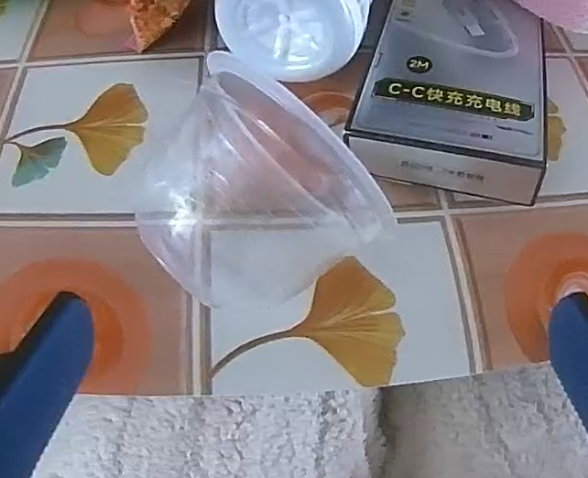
Tell me how far into the scene point (573, 67) sits, measured from the camera. Give it in inches. Format: JSON
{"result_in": 11.1}

Tell me if point (351, 0) is nearer to the camera than 4.4 inches. Format: JSON
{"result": false}

Give me the range from the camera to point (246, 437). Give it in inches. Format: JSON
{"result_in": 8.7}

What distance separates point (286, 29) from the camera? Give it in inches. Format: JSON
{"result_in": 9.0}

From where this photo was taken, how far away is point (526, 434)? Give it in inches. Format: JSON
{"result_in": 9.6}

How long would a straight line from point (351, 0) to point (437, 86) be? Give it in inches. Format: JSON
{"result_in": 2.0}

Checking: how far is point (23, 153) from my camera right now? Give it in inches. Format: JSON
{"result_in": 9.4}

Distance of point (246, 437) relative to point (23, 153)? Give it in inches. Format: JSON
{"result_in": 6.3}

